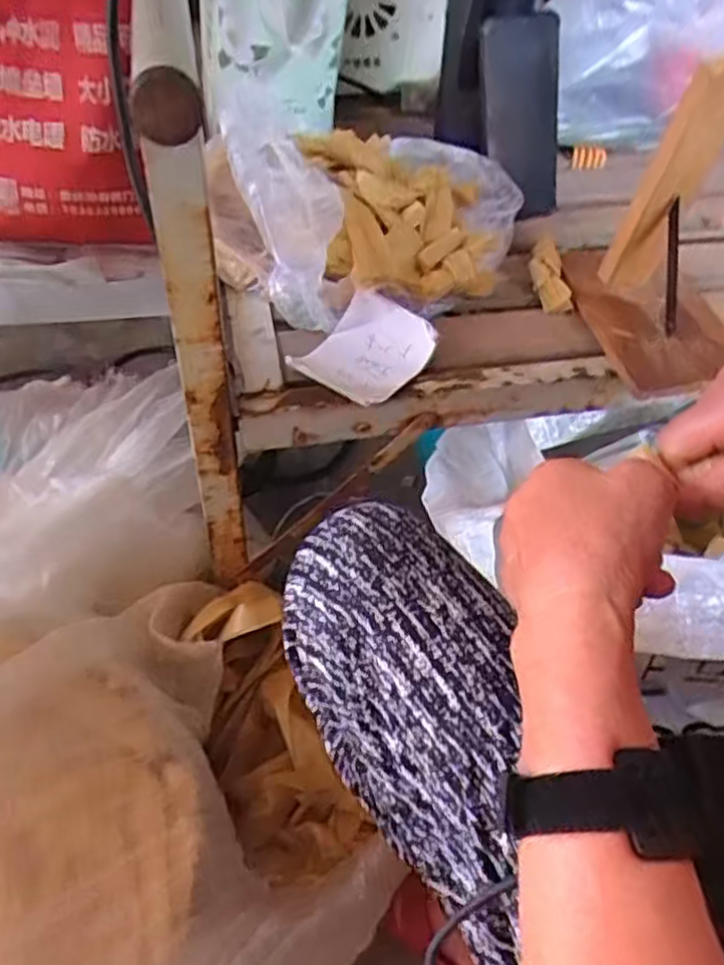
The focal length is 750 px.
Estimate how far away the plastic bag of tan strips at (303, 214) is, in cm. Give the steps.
Edge pixels: (207, 188), (511, 238)
Actual span ≈ 25.3 cm
Span in pixels = √((511 − 207)² + (238 − 188)²) = 308 px
Distance = focal length × actual span / span in pixels = 750 × 25.3 / 308 = 61.6 cm
